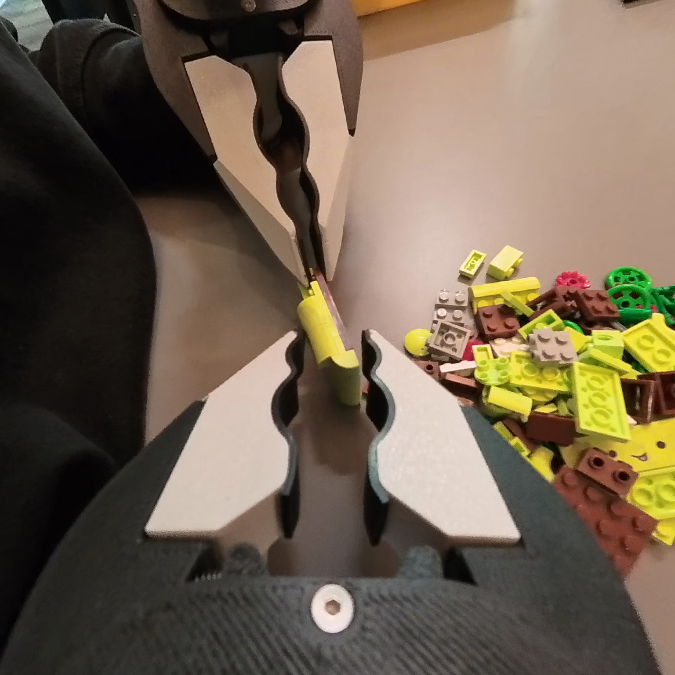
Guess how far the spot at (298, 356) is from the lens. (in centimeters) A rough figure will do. 12cm
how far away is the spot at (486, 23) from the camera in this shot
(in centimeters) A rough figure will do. 33cm
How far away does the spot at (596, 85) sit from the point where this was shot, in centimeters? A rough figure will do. 26cm
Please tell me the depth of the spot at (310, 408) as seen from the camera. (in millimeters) 175mm
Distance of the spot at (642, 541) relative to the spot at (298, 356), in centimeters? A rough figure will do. 13cm
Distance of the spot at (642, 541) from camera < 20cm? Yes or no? yes
